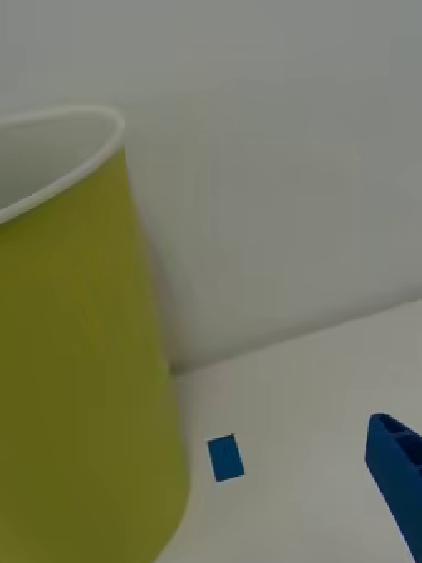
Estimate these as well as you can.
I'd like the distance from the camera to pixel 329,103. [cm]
44.6 cm
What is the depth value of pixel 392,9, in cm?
42.6 cm
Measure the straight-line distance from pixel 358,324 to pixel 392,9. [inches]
9.1 in
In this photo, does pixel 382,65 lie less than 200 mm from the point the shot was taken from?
no
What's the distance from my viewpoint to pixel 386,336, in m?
0.503 m
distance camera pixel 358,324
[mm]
523 mm
